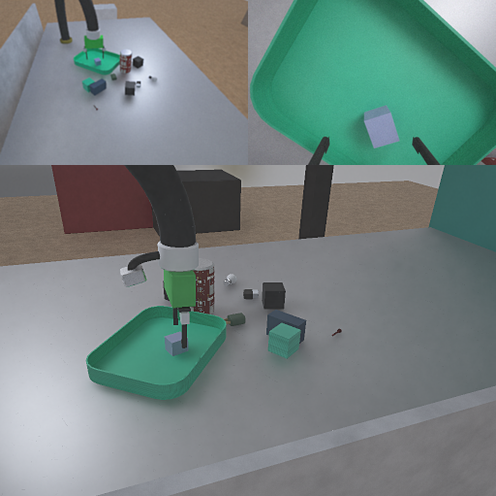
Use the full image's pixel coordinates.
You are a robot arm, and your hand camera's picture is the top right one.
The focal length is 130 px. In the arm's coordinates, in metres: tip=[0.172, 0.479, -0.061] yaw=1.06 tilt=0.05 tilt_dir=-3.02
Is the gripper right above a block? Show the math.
Block: pixel (381, 126)
Spot straight below the gripper: (370, 135)
Error right in the picture ≈ 0.011 m
Error up in the picture ≈ 0.011 m
Picture right, in the arm's axes = (cos(yaw), sin(yaw)) = (cos(1.06), sin(1.06)) = (0.489, 0.872)
Picture up, in the arm's axes = (-sin(yaw), cos(yaw)) = (-0.872, 0.489)
Move = error right × picture right + error up × picture up = 0.011 × (0.489, 0.872) + 0.011 × (-0.872, 0.489) = (-0.004, 0.015) m
New position = tip + move = (0.172, 0.479) + (-0.004, 0.015) = (0.168, 0.494) m
Distance to move = √((-0.004)² + 0.015²) = 0.016 m
Lined up (within 0.02 m)? 0.016 < 0.02, so yes
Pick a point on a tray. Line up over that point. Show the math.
Tray: pixel (371, 65)
Spot straight below the gripper: (370, 135)
Error right in the picture ≈ 0.000 m
Error up in the picture ≈ 0.078 m
Picture right, in the arm's axes = (cos(yaw), sin(yaw)) = (cos(1.06), sin(1.06)) = (0.489, 0.872)
Picture up, in the arm's axes = (-sin(yaw), cos(yaw)) = (-0.872, 0.489)
Move = error right × picture right + error up × picture up = 0.000 × (0.489, 0.872) + 0.078 × (-0.872, 0.489) = (-0.068, 0.038) m
New position = tip + move = (0.172, 0.479) + (-0.068, 0.038) = (0.104, 0.517) m
Distance to move = √((-0.068)² + 0.038²) = 0.078 m
Lined up before moving (within 0.02 m)? 0.078 ≥ 0.02, so no
